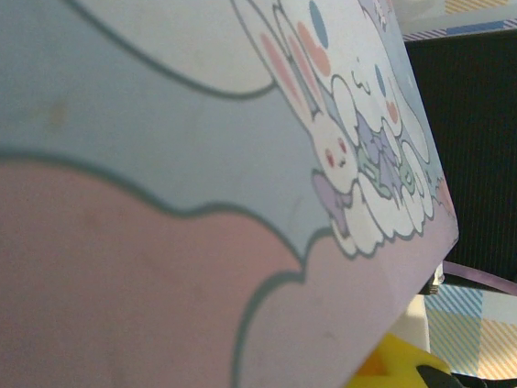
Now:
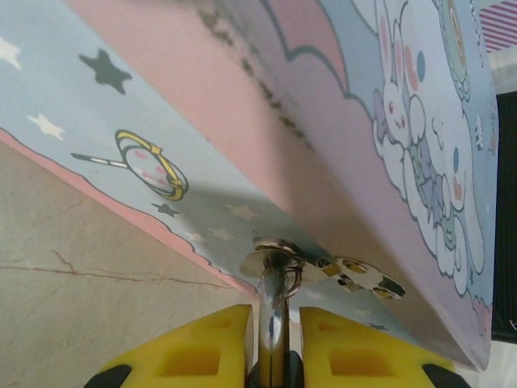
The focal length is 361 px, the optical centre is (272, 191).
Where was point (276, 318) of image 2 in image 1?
out of view
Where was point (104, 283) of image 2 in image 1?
out of view
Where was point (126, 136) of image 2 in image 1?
out of view
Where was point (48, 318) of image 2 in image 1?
out of view
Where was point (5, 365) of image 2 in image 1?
out of view
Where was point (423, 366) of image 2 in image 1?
on the gripper
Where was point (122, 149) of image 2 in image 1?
out of view
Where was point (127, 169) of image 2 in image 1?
out of view
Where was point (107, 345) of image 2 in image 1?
out of view
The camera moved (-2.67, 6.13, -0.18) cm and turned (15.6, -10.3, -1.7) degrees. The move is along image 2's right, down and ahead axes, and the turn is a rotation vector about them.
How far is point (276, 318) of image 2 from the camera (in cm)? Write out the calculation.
Match in image 1: out of view, so can't triangulate
Estimated depth ≈ 7.4 cm
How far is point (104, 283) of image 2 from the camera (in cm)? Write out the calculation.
Match in image 1: out of view, so can't triangulate
Estimated depth ≈ 9.5 cm
